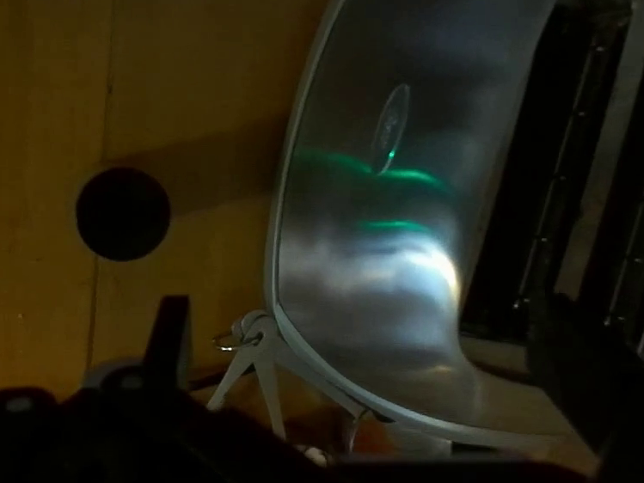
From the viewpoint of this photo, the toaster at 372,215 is 0.284 m away.
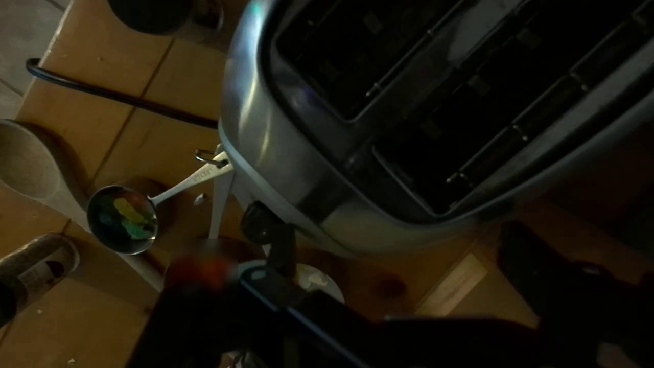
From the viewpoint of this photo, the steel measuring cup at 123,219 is 0.325 m away.
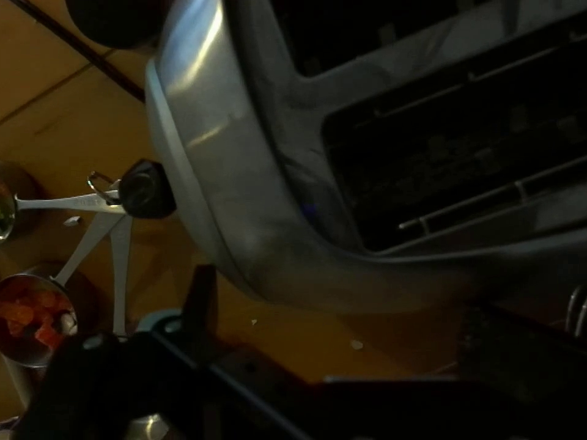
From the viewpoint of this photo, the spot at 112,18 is 0.208 m away.
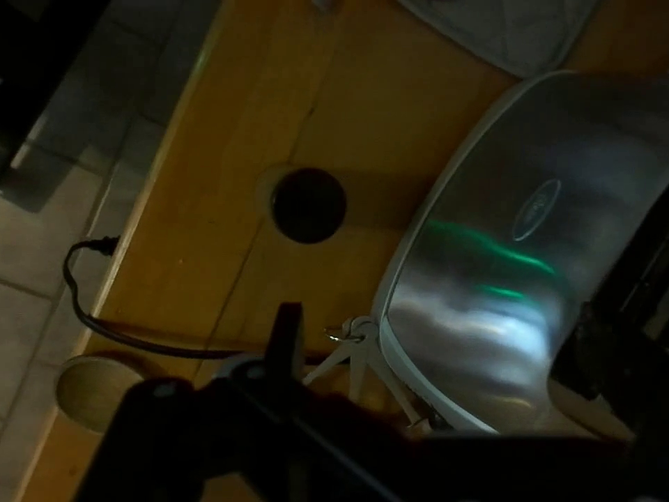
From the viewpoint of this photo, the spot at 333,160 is 0.387 m away.
